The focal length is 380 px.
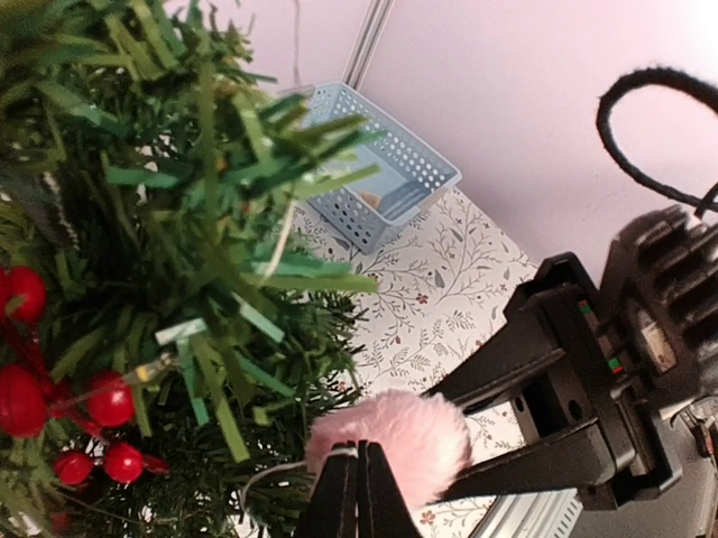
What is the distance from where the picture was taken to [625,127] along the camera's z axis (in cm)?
48.7

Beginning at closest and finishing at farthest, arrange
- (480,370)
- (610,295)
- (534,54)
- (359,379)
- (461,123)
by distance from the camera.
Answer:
(610,295) < (480,370) < (359,379) < (534,54) < (461,123)

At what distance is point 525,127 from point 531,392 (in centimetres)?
60.5

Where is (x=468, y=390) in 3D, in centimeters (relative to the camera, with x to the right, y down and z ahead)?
(3.8, 4.2, 11.9)

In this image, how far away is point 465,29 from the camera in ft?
1.965

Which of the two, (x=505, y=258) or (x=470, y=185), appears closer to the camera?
(x=505, y=258)

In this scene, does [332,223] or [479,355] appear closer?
[479,355]

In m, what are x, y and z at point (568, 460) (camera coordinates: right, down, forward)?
(0.067, 0.062, 0.097)

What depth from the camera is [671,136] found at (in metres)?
0.436

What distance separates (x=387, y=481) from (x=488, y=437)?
43.8 centimetres

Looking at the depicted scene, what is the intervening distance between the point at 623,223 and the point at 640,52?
0.297 metres

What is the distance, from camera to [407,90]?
75.2 cm

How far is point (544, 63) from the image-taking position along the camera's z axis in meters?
0.532

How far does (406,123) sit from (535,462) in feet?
2.593

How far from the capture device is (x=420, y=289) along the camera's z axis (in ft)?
1.766

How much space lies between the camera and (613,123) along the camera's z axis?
0.500 metres

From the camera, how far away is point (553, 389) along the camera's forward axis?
128 millimetres

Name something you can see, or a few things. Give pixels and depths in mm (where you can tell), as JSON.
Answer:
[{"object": "fluffy pink pom-pom", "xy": [404, 430], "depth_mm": 107}, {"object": "pale blue plastic basket", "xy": [386, 167]}]
